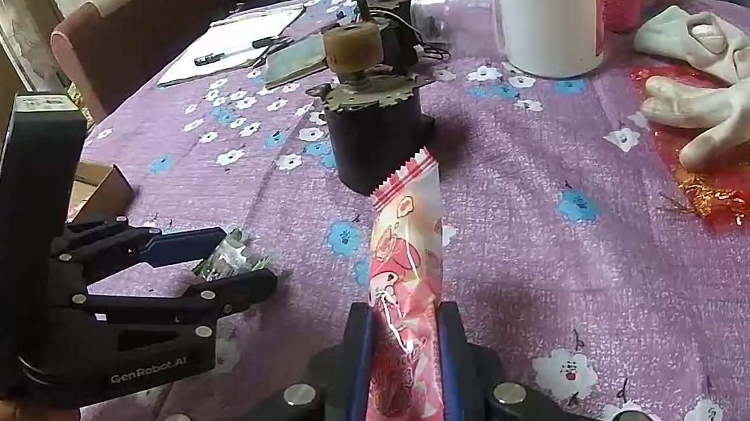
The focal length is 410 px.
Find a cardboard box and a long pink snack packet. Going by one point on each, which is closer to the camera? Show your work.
Cardboard box: pixel (101, 190), depth ≈ 28.7 cm
Long pink snack packet: pixel (405, 412), depth ≈ 10.3 cm
Compare the depths: 10.3 < 28.7
Closer: long pink snack packet
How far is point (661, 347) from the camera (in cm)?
13.7
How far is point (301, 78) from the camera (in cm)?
39.5
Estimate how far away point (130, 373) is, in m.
0.116
